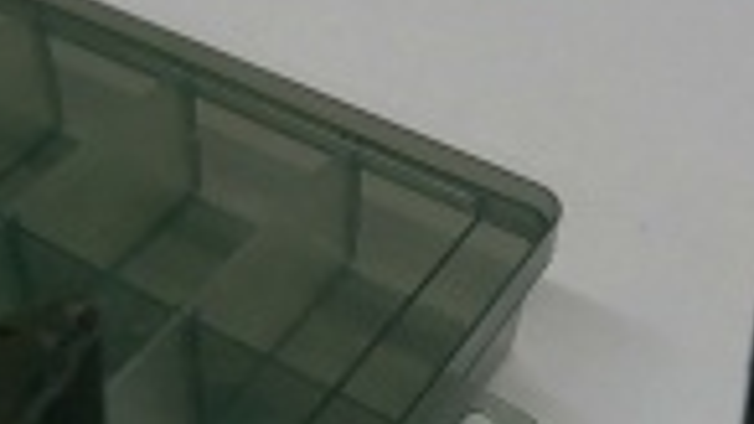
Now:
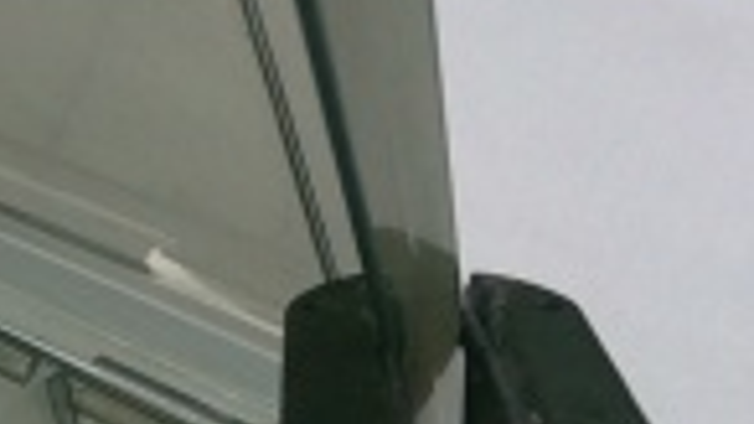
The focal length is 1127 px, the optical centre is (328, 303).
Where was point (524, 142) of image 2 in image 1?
[604, 57]
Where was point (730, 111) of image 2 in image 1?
[747, 43]
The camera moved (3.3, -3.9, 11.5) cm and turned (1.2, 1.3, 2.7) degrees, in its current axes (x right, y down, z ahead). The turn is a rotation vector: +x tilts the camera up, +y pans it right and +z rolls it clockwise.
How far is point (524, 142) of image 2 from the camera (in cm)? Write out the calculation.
In image 1: (604, 57)
Lens distortion: small
Without the rotation = (604, 57) rotated by (-1.2, -1.3, -2.7) degrees = (565, 71)
Disparity in y = 71 - 142 = -71 px
Pixels from centre = 71 - 303 = -232 px
Depth = (focal length · move down - pixels from centre · move ahead) / disparity = (1127 · (-3.9) - (-232) · 11.5) / (-71) = (-4395.3 - (-2668)) / (-71) = -1727.3 / (-71) = 24.3 cm
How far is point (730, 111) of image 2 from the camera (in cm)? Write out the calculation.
In image 1: (747, 43)
Lens distortion: small
Without the rotation = (747, 43) rotated by (-1.2, -1.3, -2.7) degrees = (704, 51)
Disparity in y = 51 - 111 = -60 px
Pixels from centre = 51 - 303 = -252 px
Depth = (focal length · move down - pixels from centre · move ahead) / disparity = (1127 · (-3.9) - (-252) · 11.5) / (-60) = (-4395.3 - (-2898)) / (-60) = -1497.3 / (-60) = 25.0 cm
